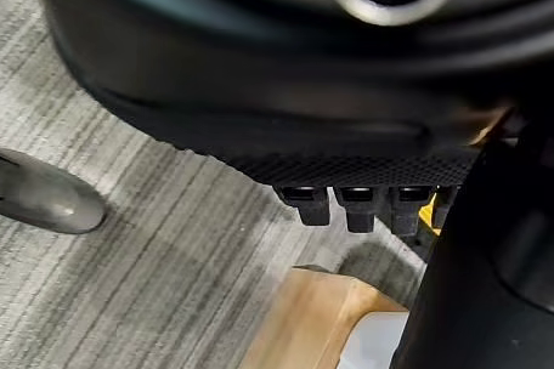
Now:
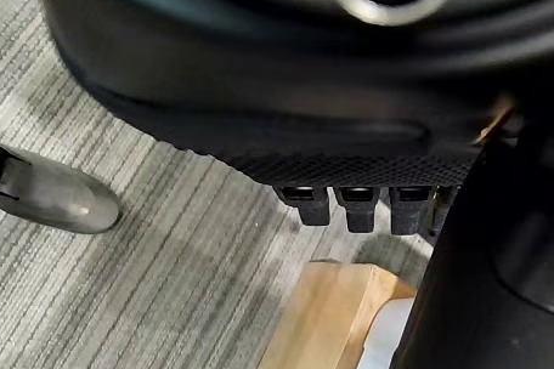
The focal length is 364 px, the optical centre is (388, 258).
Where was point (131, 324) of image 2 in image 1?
[111, 324]
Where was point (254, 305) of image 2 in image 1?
[236, 308]
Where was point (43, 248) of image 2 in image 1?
[25, 247]
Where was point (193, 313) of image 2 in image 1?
[174, 315]
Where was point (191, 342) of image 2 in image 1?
[170, 343]
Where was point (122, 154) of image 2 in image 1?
[109, 156]
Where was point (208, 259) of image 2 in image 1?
[191, 261]
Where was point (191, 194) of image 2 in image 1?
[177, 198]
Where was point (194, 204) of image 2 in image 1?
[180, 208]
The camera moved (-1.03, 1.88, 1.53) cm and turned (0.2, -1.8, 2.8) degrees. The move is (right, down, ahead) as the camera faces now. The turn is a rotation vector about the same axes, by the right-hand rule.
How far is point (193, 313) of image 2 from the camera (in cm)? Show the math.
Match in image 1: (174, 315)
Lens distortion: small
Without the rotation = (174, 315) rotated by (-0.2, 1.8, -2.8) degrees = (192, 325)
Disparity in y = 325 - 313 = 12 px
Pixels from centre = 325 - 258 = 67 px
Depth = (focal length · move down - pixels from centre · move ahead) / disparity = (364 · 1.88 - 67 · 1.53) / 12 = (684.32 - 102.51) / 12 = 581.81 / 12 = 48.5 cm
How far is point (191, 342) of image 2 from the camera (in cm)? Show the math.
Match in image 1: (170, 343)
Lens distortion: small
Without the rotation = (170, 343) rotated by (-0.2, 1.8, -2.8) degrees = (189, 353)
Disparity in y = 353 - 342 = 11 px
Pixels from centre = 353 - 258 = 95 px
Depth = (focal length · move down - pixels from centre · move ahead) / disparity = (364 · 1.88 - 95 · 1.53) / 11 = (684.32 - 145.35) / 11 = 538.97 / 11 = 49.0 cm
